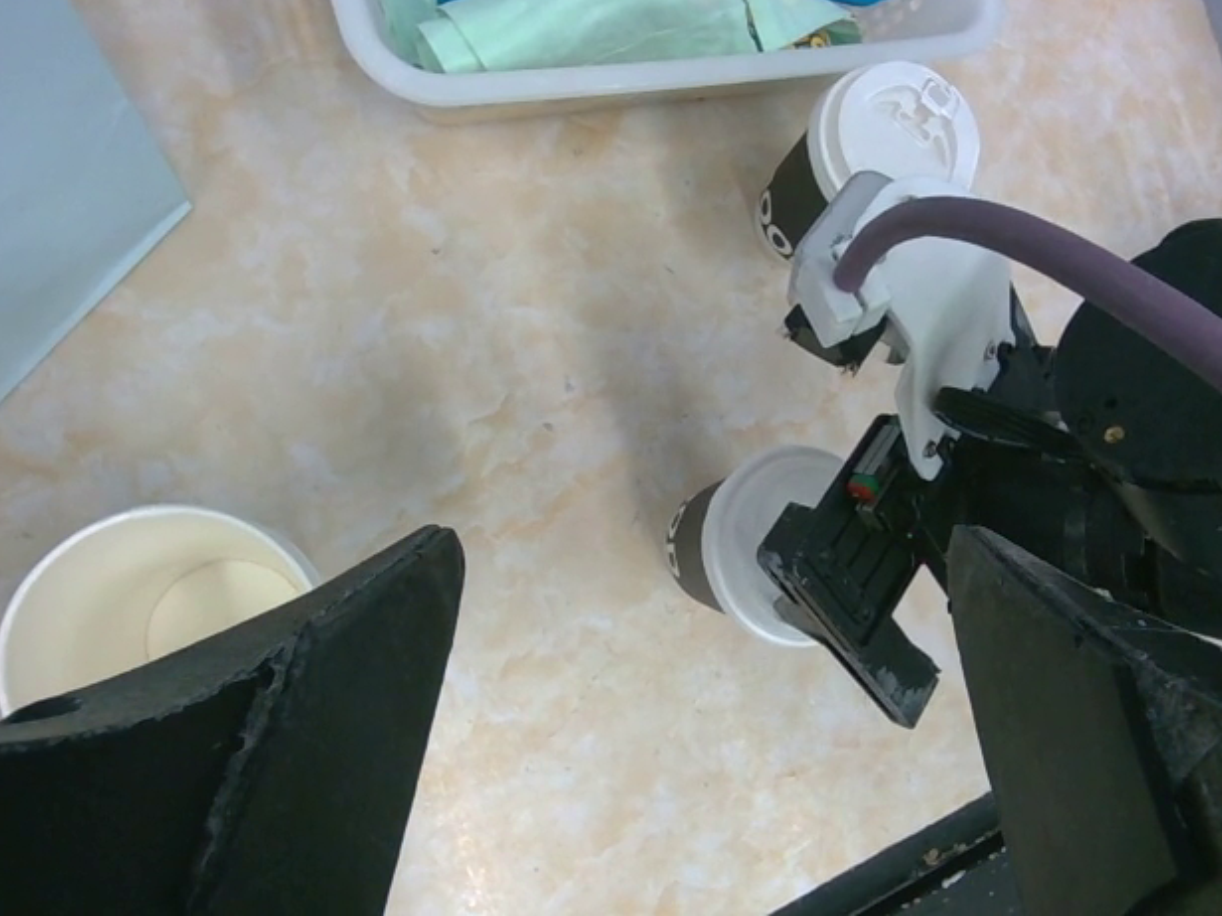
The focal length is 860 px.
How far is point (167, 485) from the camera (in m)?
0.396
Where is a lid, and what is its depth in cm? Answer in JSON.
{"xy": [783, 477], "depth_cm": 37.8}
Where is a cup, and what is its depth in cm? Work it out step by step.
Position in the image: (895, 126)
Edge pixels: (768, 185), (965, 107)
Size in the image = √((965 - 768)² + (185 - 107)²) = 212 px
Actual size ≈ 11.2 cm
Distance from the camera = focal length × actual size / size in the image = 860 × 11.2 / 212 = 45.4 cm
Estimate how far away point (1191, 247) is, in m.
0.171
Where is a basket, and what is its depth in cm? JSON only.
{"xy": [936, 22], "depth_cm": 48.3}
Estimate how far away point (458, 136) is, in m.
0.464
